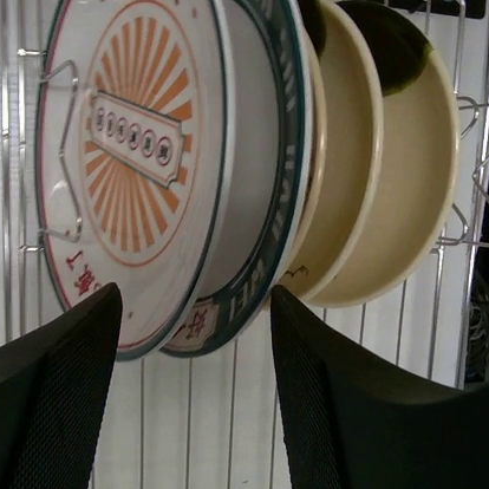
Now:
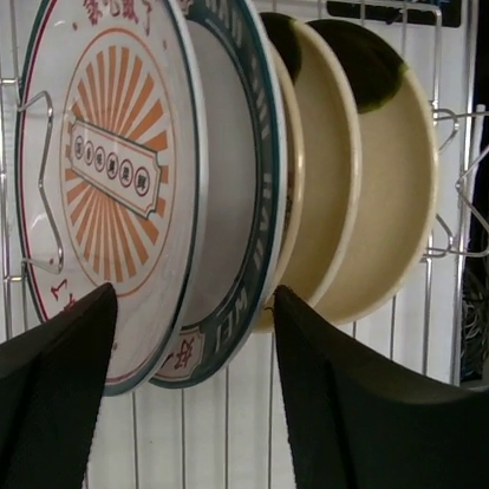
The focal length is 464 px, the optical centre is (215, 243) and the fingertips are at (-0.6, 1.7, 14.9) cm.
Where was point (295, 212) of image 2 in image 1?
[315, 187]
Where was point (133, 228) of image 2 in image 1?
[153, 198]
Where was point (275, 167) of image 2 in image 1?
[300, 137]
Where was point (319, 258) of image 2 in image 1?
[335, 234]
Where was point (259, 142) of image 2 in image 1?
[283, 114]
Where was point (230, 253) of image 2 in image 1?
[249, 225]
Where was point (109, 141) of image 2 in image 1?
[132, 112]
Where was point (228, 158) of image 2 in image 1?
[252, 131]
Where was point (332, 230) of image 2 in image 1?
[349, 208]
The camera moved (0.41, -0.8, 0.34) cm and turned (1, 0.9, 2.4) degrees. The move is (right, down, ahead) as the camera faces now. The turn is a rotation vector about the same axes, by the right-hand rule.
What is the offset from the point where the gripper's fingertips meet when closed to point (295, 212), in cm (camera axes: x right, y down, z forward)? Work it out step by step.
Same point in image 1: (315, 187)
Lens distortion: small
With the camera's turn undone = (315, 187) rotated by (-1, -0.9, -2.4) degrees = (305, 191)
Disparity in y = 191 − 212 = -21 px
Pixels from centre = 191 − 243 = -52 px
Depth = (focal length × move down − pixels from centre × move ahead) / disparity = (464 × (-0.8) − (-52) × 0.34) / (-21) = (-371.2 − (-17.68)) / (-21) = -353.52 / (-21) = 16.8 cm
Right of the camera = (x − centre x) × depth / focal length = (295 − 215) × 16.8 / 464 = 2.9 cm
Down from the camera = (y − centre y) × depth / focal length = (212 − 243) × 16.8 / 464 = -1.1 cm
Offset = (right, down, depth) − fingertips = (2.9, -1.1, 16.8) − (-0.6, 1.7, 14.9) = (3.5, -2.8, 1.9) cm
Would the fingertips close on that exact spot? no
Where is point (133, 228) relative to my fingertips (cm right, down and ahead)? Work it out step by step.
Same point in image 1: (153, 198)
Lens distortion: small
With the camera's turn undone = (153, 198) rotated by (-1, -0.9, -2.4) degrees = (144, 209)
Disparity in y = 209 − 228 = -19 px
Pixels from centre = 209 − 243 = -34 px
Depth = (focal length × move down − pixels from centre × move ahead) / disparity = (464 × (-0.8) − (-34) × 0.34) / (-19) = (-371.2 − (-11.56)) / (-19) = -359.64 / (-19) = 18.9 cm
Right of the camera = (x − centre x) × depth / focal length = (133 − 215) × 18.9 / 464 = -3.3 cm
Down from the camera = (y − centre y) × depth / focal length = (228 − 243) × 18.9 / 464 = -0.6 cm
Offset = (right, down, depth) − fingertips = (-3.3, -0.6, 18.9) − (-0.6, 1.7, 14.9) = (-2.7, -2.3, 4.0) cm
Would the fingertips close on that exact spot? no
